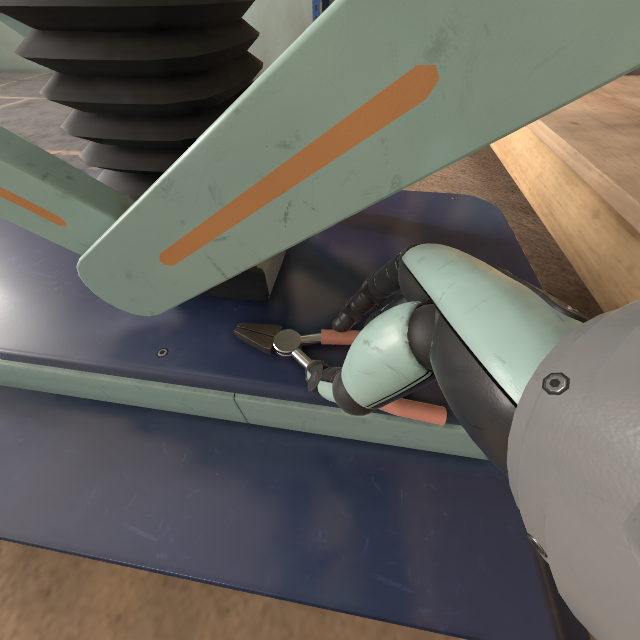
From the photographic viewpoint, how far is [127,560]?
0.177 metres

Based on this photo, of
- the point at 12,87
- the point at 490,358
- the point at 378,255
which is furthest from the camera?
the point at 12,87

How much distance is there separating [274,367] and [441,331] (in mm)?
140

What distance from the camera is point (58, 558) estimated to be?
0.923 ft

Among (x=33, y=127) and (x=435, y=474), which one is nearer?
(x=435, y=474)

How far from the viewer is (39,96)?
1.585 m

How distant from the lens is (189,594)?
26.3 cm

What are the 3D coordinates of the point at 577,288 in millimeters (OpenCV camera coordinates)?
(495, -60, 521)

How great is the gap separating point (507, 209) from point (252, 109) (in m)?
0.837

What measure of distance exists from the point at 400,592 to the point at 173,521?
0.514 ft

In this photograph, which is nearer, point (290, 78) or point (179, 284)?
point (290, 78)

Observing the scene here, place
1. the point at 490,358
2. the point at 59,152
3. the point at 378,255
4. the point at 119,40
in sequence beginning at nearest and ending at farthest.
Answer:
the point at 490,358 → the point at 119,40 → the point at 378,255 → the point at 59,152

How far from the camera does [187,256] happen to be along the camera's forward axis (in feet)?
0.450

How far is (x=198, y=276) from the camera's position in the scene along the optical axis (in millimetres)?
148

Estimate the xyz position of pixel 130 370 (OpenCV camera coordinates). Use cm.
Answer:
(-13.7, 3.6, 19.6)

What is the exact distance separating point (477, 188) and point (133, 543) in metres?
0.992

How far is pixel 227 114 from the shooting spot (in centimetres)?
8.8

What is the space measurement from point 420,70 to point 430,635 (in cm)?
39.7

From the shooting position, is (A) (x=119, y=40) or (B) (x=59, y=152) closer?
(A) (x=119, y=40)

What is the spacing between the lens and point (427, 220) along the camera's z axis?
0.320m

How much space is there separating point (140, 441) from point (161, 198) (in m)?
0.204

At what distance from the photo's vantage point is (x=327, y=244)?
29.0cm

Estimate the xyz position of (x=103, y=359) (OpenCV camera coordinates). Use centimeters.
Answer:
(-15.9, 2.9, 20.0)
